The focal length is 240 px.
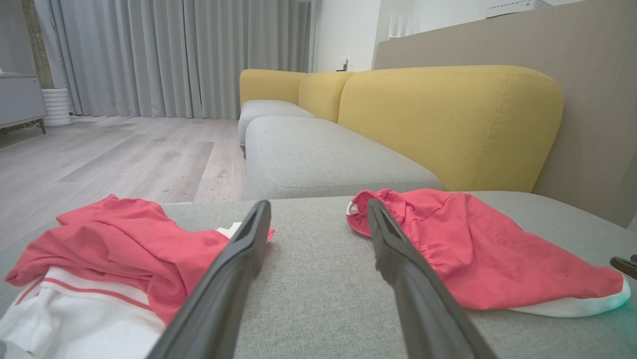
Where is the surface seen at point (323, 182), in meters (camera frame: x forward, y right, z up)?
(0.632, 0.012, 0.019)

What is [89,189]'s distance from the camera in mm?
1188

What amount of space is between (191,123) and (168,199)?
2.086m

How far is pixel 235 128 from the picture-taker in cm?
284.2

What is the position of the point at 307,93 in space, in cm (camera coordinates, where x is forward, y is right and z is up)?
(235.3, -11.3, 93.3)

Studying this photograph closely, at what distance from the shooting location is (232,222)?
0.346 metres

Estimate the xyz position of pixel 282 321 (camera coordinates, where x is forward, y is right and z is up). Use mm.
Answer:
(205, -31, -112)

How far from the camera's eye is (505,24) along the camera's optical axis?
889 millimetres

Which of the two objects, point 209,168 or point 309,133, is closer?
point 309,133

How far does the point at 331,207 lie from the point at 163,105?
11.944 ft

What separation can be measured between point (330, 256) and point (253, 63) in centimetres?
361.3

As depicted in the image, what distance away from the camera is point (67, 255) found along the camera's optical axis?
7.52 inches

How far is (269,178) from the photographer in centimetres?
64.6

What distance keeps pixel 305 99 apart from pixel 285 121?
1210mm

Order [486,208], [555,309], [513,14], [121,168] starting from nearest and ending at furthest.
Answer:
[555,309]
[486,208]
[513,14]
[121,168]

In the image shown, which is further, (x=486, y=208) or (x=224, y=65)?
(x=224, y=65)

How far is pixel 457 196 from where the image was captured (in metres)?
0.330

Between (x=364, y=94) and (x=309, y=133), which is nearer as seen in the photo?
(x=309, y=133)

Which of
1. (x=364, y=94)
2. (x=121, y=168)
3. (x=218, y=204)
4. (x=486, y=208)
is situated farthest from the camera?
(x=121, y=168)

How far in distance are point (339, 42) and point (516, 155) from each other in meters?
2.175

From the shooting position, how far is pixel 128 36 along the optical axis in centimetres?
278.3

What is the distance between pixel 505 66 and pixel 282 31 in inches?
128.50

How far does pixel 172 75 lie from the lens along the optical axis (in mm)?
3045
